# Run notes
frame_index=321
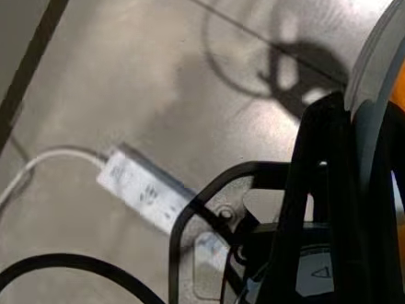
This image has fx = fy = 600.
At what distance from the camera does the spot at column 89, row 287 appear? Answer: about 34.9 inches
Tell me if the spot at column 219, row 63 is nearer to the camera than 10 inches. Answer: no
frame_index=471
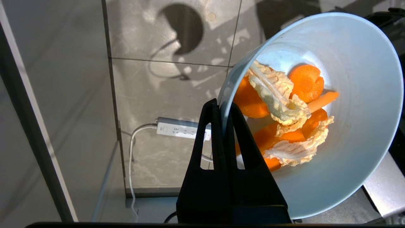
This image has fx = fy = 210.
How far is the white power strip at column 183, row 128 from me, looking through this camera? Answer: about 30.2 inches
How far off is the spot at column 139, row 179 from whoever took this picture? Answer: about 36.8 inches
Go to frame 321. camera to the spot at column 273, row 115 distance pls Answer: about 30.7 inches
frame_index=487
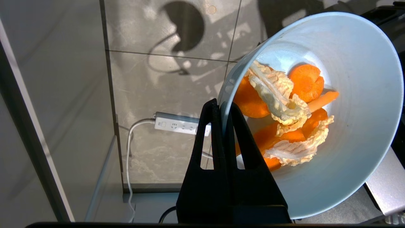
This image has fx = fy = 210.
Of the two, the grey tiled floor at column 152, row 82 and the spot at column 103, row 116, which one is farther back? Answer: the grey tiled floor at column 152, row 82
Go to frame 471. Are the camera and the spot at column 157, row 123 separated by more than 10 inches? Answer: yes
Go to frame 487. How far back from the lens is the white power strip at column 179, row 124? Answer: about 29.8 inches
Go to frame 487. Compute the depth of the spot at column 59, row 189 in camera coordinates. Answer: about 12.4 inches
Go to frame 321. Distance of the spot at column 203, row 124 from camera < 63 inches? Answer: yes
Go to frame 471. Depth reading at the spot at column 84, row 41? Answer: about 14.9 inches
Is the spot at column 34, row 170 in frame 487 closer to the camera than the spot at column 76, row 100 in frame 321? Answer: yes
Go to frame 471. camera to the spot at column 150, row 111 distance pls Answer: about 29.3 inches
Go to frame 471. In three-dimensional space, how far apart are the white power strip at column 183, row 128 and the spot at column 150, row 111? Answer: about 5.4 inches
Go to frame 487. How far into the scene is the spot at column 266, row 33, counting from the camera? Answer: about 25.4 inches
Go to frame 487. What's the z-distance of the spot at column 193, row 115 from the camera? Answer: about 30.7 inches
